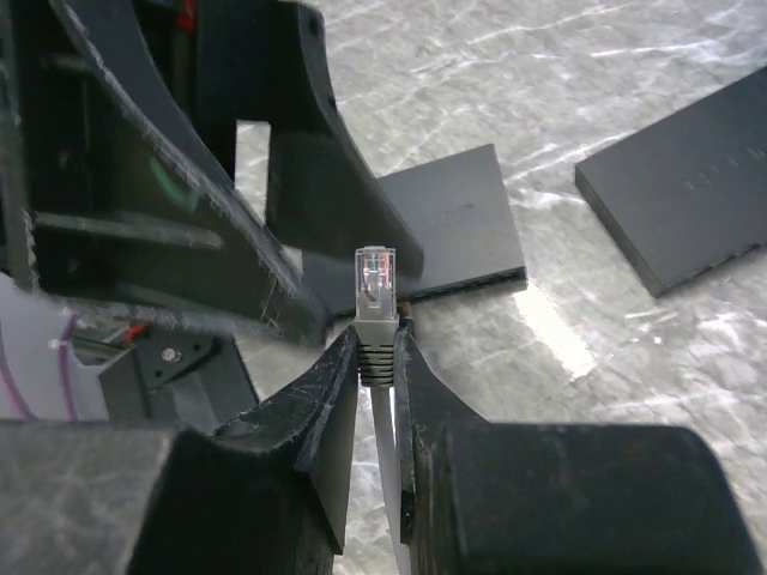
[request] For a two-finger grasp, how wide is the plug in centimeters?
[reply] About 1.3 cm.
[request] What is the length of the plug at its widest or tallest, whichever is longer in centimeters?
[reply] My estimate is 4.2 cm.
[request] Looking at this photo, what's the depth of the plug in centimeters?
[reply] Around 14.0 cm.
